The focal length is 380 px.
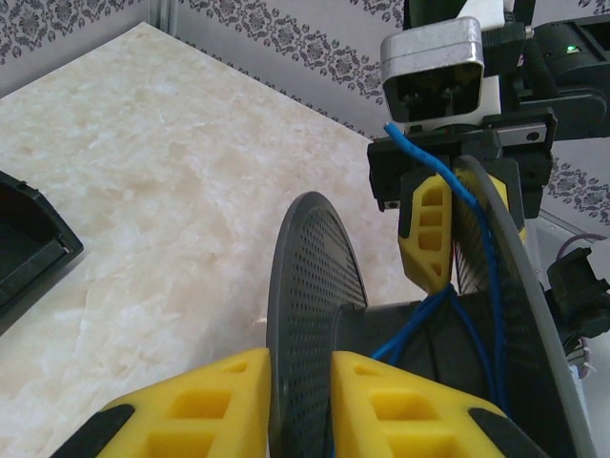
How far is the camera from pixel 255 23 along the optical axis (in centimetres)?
68.0

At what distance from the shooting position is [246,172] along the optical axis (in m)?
0.547

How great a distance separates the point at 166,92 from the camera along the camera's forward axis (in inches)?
23.32

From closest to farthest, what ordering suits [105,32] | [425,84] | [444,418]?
[444,418] < [425,84] < [105,32]

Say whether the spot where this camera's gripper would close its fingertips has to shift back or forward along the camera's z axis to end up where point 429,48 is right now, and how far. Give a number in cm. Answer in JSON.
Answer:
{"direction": "forward", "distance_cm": 6.4}

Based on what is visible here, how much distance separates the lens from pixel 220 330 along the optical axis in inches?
15.64

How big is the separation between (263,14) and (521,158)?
1.984 feet

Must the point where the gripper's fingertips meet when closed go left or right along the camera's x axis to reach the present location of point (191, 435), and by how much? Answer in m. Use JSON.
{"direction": "left", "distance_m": 0.018}

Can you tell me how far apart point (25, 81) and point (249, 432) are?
625 mm

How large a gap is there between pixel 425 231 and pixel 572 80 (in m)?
0.152

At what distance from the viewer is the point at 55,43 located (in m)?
0.529

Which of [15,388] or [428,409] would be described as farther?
[15,388]

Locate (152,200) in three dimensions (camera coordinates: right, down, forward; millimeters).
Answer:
(-182, -39, 464)

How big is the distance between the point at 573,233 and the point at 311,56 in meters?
0.624

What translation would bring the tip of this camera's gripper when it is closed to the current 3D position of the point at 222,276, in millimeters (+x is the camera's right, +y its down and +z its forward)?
(-89, 17, 342)

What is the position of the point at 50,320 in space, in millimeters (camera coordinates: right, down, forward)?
(-234, 83, 349)

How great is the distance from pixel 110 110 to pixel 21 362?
0.354m

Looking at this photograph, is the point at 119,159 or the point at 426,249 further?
the point at 119,159

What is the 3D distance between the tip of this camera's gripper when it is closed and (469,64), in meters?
0.139

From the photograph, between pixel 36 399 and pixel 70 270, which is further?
pixel 70 270

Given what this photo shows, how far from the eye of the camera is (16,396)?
30.8 centimetres

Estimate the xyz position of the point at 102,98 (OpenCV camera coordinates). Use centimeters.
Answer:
(-28.4, -19.3, 53.7)

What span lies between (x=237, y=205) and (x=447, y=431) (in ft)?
1.517

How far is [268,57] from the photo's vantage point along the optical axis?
0.719 metres

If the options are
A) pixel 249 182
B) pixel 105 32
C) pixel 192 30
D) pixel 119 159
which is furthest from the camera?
pixel 192 30

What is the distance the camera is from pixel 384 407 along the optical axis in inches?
2.88

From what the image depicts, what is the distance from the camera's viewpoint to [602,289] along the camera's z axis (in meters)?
0.415
